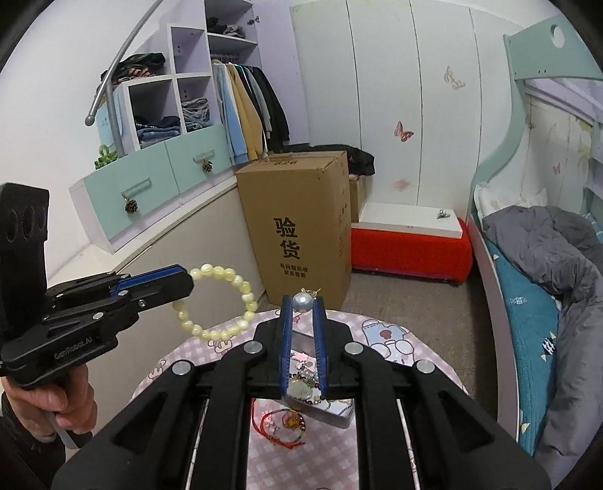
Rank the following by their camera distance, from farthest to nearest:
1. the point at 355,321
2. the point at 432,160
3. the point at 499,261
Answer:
the point at 432,160
the point at 499,261
the point at 355,321

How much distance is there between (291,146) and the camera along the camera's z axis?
1435 millimetres

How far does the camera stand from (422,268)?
1262 mm

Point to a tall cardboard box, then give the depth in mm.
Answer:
[302, 226], 1002 mm

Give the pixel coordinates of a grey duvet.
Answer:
(547, 245)

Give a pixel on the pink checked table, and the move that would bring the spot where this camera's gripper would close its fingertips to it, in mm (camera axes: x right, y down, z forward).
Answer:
[377,339], offset (124, 118, 216)

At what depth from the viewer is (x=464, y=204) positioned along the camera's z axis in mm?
1259

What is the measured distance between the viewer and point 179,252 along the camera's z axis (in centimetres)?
79.1

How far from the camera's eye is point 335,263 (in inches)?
42.17

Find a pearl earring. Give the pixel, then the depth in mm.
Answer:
(303, 300), 118 mm

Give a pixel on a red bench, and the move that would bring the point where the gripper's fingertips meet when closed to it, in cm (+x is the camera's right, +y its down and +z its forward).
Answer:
(407,241), offset (59.5, -5.8, 107.8)

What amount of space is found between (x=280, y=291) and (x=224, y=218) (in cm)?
53.5

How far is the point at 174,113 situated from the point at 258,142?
0.478 meters

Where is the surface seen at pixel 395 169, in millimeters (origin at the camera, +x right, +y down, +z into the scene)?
(607, -488, 1359)

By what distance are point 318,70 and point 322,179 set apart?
91.6cm

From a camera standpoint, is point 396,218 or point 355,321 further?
point 396,218

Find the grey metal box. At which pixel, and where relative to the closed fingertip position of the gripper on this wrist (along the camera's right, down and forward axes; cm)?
(334, 409), offset (3.7, 15.0, 8.7)

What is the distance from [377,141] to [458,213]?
0.729m

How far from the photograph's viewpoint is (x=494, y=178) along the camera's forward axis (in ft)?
3.431

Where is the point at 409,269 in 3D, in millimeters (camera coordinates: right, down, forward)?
(660, 143, 1300)

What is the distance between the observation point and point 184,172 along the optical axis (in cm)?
86.2

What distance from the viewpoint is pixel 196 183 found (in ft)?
3.075

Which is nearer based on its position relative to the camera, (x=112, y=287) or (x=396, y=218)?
(x=112, y=287)
